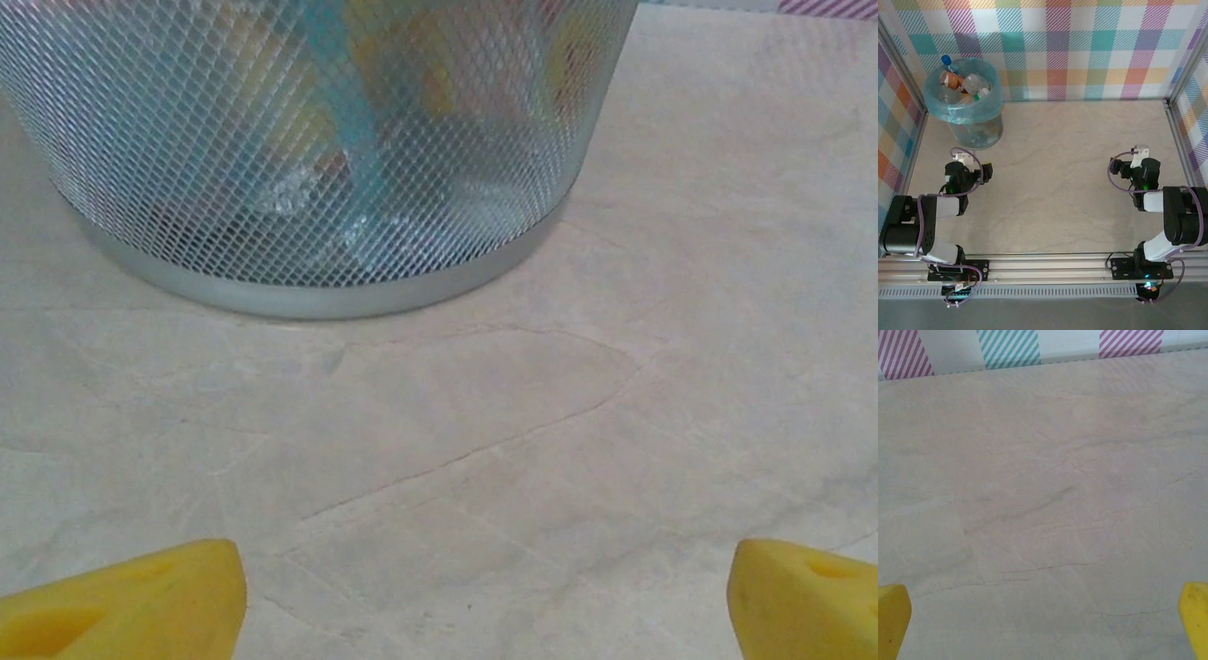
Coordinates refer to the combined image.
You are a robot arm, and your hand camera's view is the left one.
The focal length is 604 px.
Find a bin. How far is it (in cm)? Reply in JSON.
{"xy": [307, 129], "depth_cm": 15.2}
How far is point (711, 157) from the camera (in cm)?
29.0
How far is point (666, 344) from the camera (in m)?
0.21
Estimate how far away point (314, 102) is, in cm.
14.7
